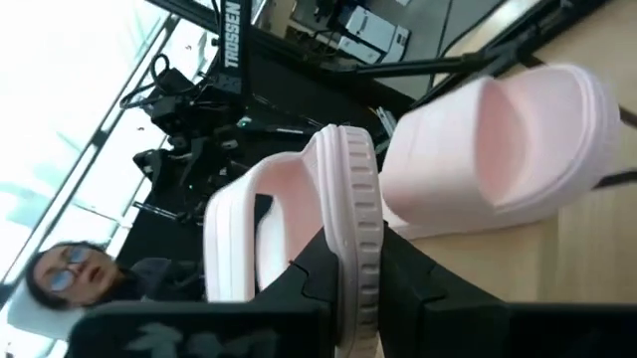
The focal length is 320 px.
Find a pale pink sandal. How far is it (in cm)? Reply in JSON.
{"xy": [501, 150], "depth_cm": 18.2}
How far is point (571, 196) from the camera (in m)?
0.15
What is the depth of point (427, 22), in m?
3.52
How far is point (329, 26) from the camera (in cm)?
377.6
